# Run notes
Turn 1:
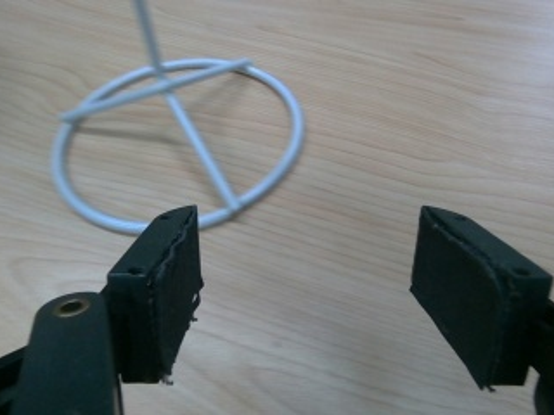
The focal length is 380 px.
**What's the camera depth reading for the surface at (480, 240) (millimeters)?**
79 mm.

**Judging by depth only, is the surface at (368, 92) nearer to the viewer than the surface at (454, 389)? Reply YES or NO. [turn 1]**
NO.

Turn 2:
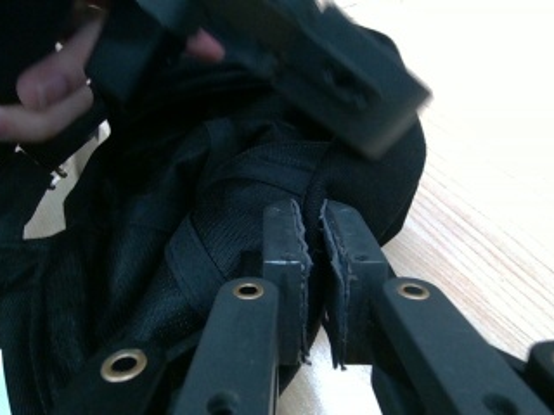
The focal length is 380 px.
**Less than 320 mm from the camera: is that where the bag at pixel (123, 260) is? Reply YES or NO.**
YES.

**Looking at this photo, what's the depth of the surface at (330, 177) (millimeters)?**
122 mm.

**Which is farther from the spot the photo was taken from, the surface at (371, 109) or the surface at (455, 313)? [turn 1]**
The surface at (371, 109).

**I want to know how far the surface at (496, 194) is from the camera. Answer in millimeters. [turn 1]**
176 mm.

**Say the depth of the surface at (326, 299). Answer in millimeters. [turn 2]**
92 mm.

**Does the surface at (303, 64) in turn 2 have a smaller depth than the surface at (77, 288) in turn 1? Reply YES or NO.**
YES.

